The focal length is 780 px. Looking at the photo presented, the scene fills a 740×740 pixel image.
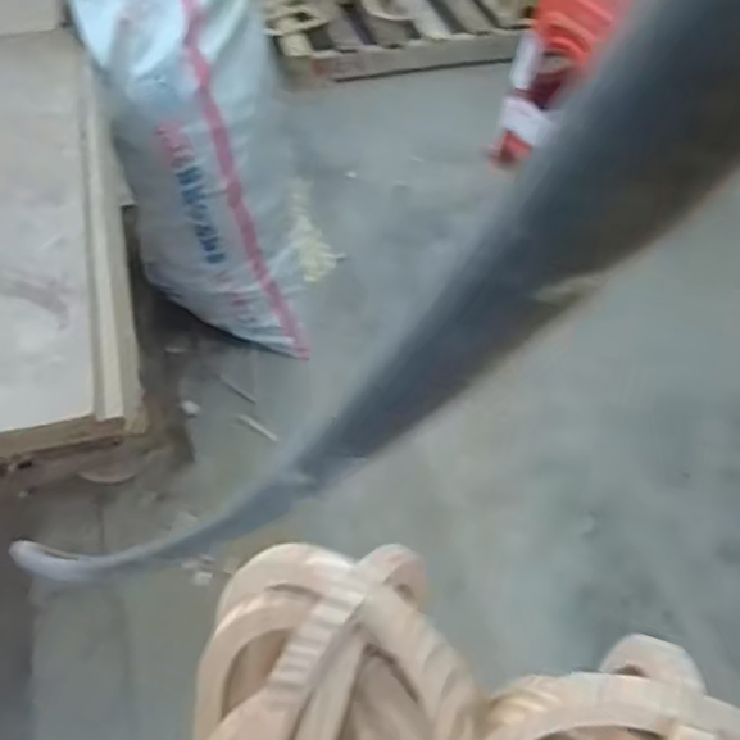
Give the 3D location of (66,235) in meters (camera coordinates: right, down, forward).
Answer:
(-0.352, -0.156, 0.866)

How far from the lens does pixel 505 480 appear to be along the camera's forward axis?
1.53 meters

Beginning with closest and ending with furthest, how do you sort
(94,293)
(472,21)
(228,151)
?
1. (94,293)
2. (228,151)
3. (472,21)

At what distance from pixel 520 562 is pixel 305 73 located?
1620 millimetres

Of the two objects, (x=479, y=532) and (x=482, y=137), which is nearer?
(x=479, y=532)

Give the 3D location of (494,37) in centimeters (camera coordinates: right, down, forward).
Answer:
(37.8, -102.7, 238.8)

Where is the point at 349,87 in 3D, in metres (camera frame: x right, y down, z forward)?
(-0.064, -0.827, 2.237)

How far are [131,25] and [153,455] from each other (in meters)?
0.75

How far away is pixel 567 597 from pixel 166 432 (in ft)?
2.52

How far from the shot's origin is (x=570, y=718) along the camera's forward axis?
364 millimetres

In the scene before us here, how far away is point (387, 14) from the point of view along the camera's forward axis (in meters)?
2.49

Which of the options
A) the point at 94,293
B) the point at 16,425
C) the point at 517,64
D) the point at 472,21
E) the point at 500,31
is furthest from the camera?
the point at 472,21

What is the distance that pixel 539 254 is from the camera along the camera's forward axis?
1879mm

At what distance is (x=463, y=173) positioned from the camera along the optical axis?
82.62 inches

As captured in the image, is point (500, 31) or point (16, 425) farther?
point (500, 31)

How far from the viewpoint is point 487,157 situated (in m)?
2.09

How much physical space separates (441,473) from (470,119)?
106.2 cm

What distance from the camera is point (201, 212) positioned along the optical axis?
1.40 meters

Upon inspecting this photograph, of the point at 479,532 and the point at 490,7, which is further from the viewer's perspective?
the point at 490,7

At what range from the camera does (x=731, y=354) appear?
155.3 cm

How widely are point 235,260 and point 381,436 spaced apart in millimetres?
475

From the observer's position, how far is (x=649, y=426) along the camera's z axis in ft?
5.25

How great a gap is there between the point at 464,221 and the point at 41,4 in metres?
1.24
